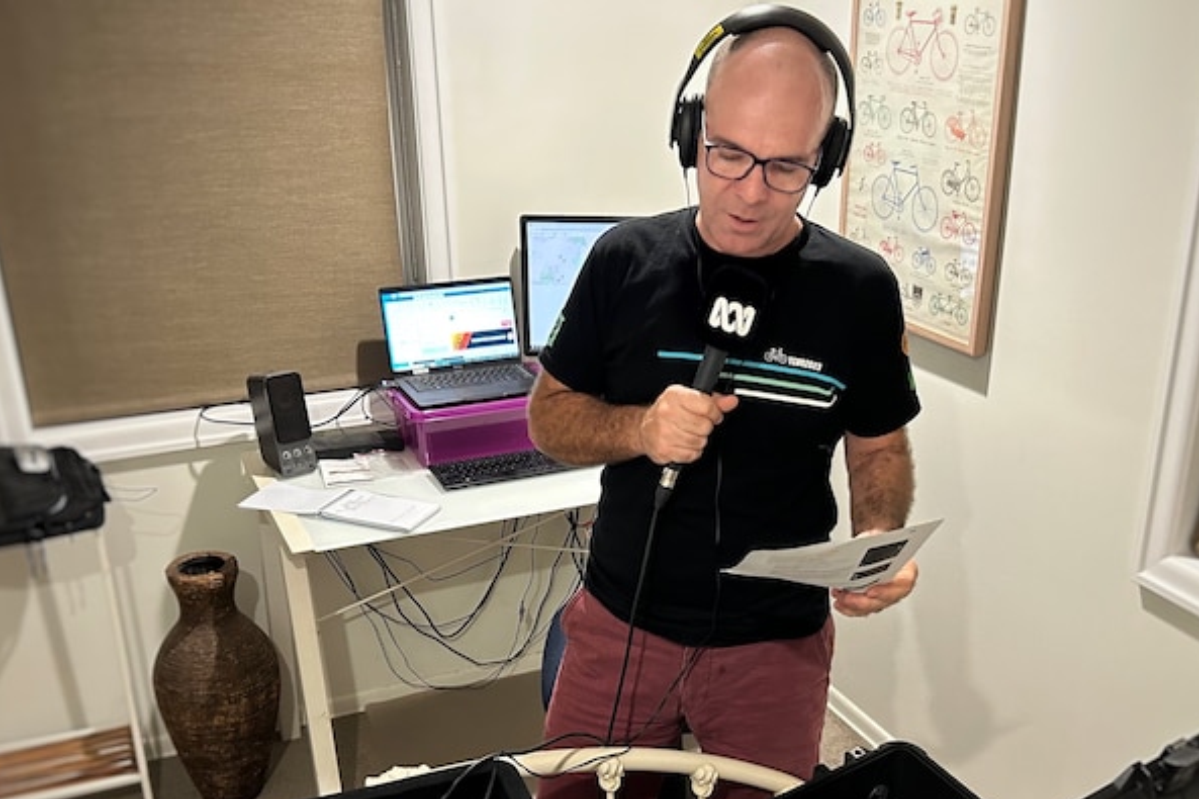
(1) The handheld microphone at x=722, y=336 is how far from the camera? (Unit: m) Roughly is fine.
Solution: Looks like 1.65 metres.
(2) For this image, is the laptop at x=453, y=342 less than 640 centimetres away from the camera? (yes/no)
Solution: yes
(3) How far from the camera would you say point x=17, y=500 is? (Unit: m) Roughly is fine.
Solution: Around 1.37 metres.
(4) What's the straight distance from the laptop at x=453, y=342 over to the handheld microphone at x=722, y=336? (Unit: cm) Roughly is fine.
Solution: 129 centimetres or so.
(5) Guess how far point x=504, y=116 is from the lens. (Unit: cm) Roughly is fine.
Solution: Roughly 281 centimetres.
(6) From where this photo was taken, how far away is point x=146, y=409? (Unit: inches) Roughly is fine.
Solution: Roughly 105 inches from the viewpoint.
